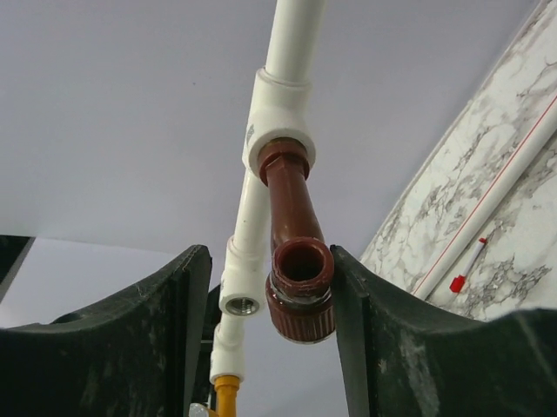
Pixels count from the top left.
Q1. hey which is further back, the white T-fitting seen at 280,122 or the spot at 104,222
Reply in plain English.
A1. The spot at 104,222 sits farther back.

Q2. I'd like the distance from the camera to the spot at 181,47. Measure in centimetres. Reply in plain English.
A2. It's 54 cm away.

Q3. How far apart, point to point, are the white T-fitting seen at 280,122 and the spot at 159,60? Measure in centimetres. Reply in plain English.
A3. My estimate is 48 cm.

Q4. Check: the spot at 159,60 nearer than 90 cm to camera?
A4. Yes.

Q5. the depth at the spot at 251,240? Measure in centimetres. Reply in plain English.
A5. The depth is 27 cm.

